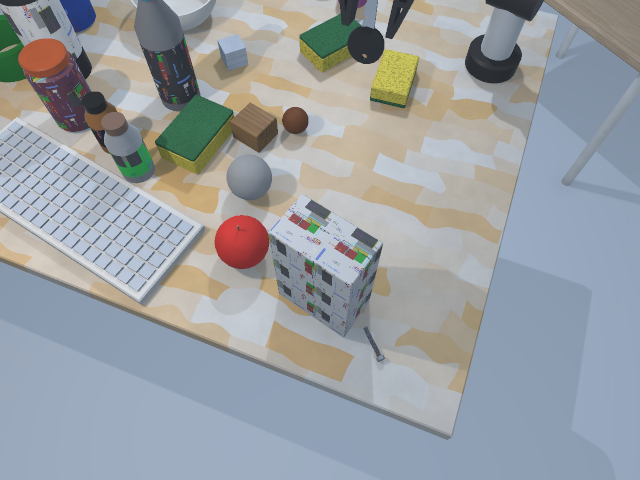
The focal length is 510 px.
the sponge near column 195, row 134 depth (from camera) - 29 inches
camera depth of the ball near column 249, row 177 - 27 inches
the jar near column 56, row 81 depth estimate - 27 inches
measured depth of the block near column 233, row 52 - 32 inches
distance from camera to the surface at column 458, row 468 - 46 inches
